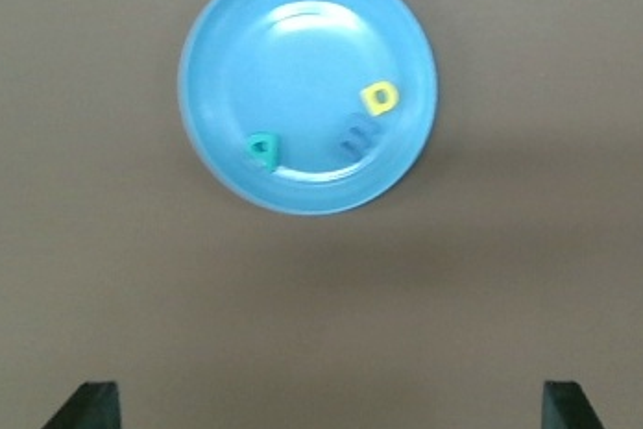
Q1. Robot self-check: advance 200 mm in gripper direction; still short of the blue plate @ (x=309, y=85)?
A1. yes

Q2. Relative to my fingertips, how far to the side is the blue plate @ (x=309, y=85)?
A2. left: 0.045 m

